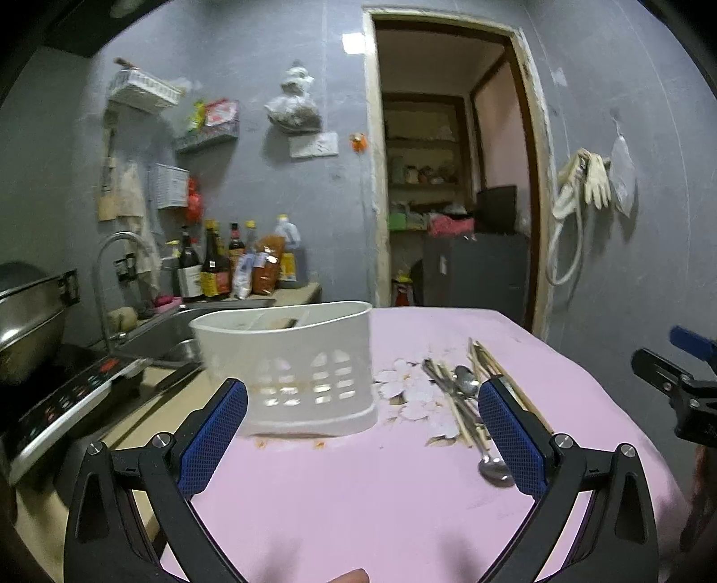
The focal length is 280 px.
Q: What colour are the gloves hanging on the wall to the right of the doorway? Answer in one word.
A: Cream
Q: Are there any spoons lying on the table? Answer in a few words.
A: Yes, there are metal spoons.
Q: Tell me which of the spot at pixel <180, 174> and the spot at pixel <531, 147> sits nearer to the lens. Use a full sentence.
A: Between the spot at pixel <180, 174> and the spot at pixel <531, 147>, the one closer to the camera is the spot at pixel <180, 174>.
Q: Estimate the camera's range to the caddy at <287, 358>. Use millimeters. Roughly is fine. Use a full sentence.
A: The distance from the camera to the caddy at <287, 358> is 235 mm.
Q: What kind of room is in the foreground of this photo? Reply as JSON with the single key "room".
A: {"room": "kitchen"}
